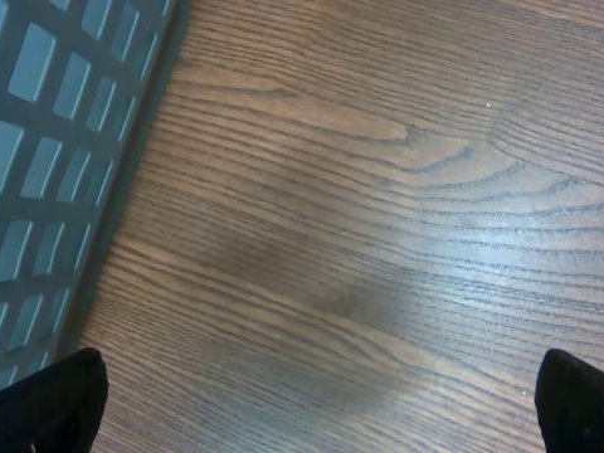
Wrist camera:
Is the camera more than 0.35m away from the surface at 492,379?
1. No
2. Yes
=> 1
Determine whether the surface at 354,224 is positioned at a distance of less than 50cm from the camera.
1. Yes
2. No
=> 1
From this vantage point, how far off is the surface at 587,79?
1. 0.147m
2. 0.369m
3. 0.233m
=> 3
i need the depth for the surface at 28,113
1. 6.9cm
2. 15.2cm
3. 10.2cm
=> 2
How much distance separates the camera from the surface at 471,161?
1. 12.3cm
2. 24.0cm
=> 2
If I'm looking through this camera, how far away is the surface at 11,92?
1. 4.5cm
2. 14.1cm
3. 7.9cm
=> 2
